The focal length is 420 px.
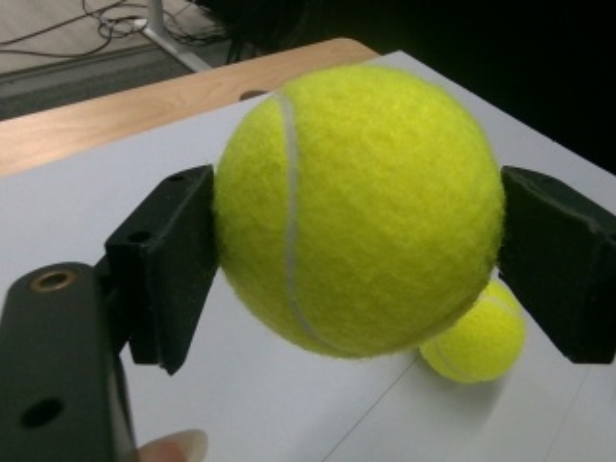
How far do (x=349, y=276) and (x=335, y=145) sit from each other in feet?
0.086

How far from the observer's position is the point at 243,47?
215.3 centimetres

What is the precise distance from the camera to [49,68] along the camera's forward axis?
1.773 meters

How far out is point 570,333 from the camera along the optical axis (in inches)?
3.21

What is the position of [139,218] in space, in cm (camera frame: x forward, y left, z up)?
(8.4, 3.3, 0.2)

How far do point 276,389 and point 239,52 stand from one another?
84.91 inches

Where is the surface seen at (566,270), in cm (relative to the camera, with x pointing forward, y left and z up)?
(8.2, -5.3, -0.8)

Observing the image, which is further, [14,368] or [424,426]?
[424,426]

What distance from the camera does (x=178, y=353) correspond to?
84 millimetres

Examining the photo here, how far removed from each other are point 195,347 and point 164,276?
19.2 centimetres

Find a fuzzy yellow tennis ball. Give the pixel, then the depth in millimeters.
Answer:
[359, 205], 80 millimeters

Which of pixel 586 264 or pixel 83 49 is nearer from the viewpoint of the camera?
pixel 586 264

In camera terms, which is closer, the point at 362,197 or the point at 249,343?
the point at 362,197

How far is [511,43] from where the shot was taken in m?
1.001

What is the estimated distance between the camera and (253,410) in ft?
0.771

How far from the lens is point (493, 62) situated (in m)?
1.065

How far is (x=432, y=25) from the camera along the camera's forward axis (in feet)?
4.042

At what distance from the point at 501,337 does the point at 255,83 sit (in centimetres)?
42.9
